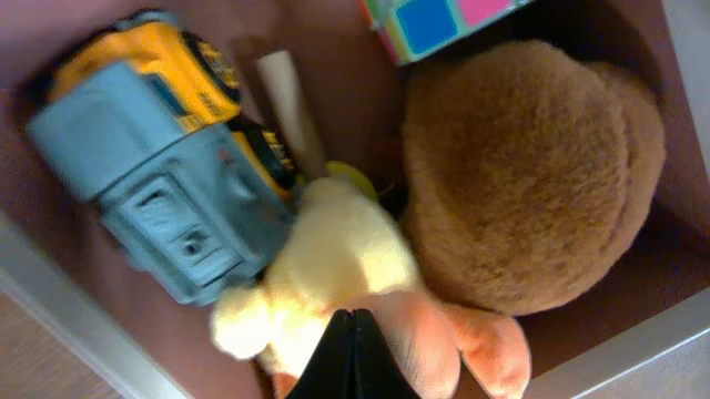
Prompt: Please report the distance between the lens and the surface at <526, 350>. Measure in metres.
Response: 0.121 m

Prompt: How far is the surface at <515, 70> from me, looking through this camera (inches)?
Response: 4.2 in

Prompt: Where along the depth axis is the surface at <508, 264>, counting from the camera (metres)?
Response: 0.111 m

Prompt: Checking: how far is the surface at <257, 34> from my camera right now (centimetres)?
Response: 15.9 cm

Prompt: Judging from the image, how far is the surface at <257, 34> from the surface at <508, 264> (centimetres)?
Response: 13.9 cm

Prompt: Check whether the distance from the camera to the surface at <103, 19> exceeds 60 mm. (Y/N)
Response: Y

